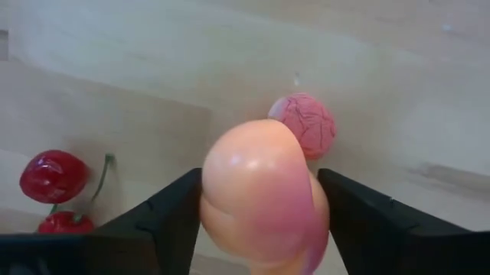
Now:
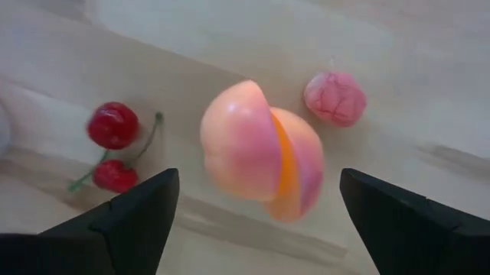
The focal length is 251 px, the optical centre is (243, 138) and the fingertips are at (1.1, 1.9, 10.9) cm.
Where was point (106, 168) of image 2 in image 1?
[50, 224]
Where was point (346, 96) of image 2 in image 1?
[310, 126]
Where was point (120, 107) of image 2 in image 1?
[60, 155]
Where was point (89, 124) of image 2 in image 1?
[23, 180]
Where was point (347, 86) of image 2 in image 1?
[311, 114]
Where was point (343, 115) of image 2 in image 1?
[309, 148]
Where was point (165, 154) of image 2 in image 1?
[122, 198]
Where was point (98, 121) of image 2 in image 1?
[34, 176]
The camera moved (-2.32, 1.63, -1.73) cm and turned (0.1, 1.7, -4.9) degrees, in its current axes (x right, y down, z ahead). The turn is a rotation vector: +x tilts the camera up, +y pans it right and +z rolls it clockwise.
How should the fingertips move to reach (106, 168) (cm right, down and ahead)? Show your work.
In image 1: (50, 224)
Lens distortion: small
With the camera's turn undone = (50, 224) rotated by (-0.1, -1.7, 4.9) degrees = (31, 209)
Disparity in x = 31 − 106 = -75 px
Pixels from centre = 31 − 243 = -212 px
Depth = (focal length × move right − pixels from centre × move ahead) ÷ disparity = (251 × (-2.32) − (-212) × (-1.73)) ÷ (-75) = (-582.32 − 366.76) ÷ (-75) = -949.08 ÷ (-75) = 12.7 cm
Right of the camera ≈ -7.1 cm
Down from the camera ≈ 1.6 cm
From the fingertips = (right, down, depth) − fingertips = (-7.1, 1.6, 12.7) − (1.1, 1.9, 10.9) = (-8.2, -0.3, 1.8) cm
Between the fingers? no
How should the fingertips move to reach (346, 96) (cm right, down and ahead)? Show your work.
In image 1: (310, 126)
Lens distortion: small
With the camera's turn undone = (310, 126) rotated by (-0.1, -1.7, 4.9) degrees = (303, 132)
Disparity in x = 303 − 346 = -43 px
Pixels from centre = 303 − 243 = 60 px
Depth = (focal length × move right − pixels from centre × move ahead) ÷ disparity = (251 × (-2.32) − 60 × (-1.73)) ÷ (-43) = (-582.32 − (-103.8)) ÷ (-43) = -478.52 ÷ (-43) = 11.1 cm
Right of the camera = (x − centre x) × depth ÷ focal length = (346 − 243) × 11.1 ÷ 251 = 4.6 cm
Down from the camera = (y − centre y) × depth ÷ focal length = (96 − 138) × 11.1 ÷ 251 = -1.9 cm
From the fingertips = (right, down, depth) − fingertips = (4.6, -1.9, 11.1) − (1.1, 1.9, 10.9) = (3.5, -3.8, 0.2) cm
Between the fingers? no
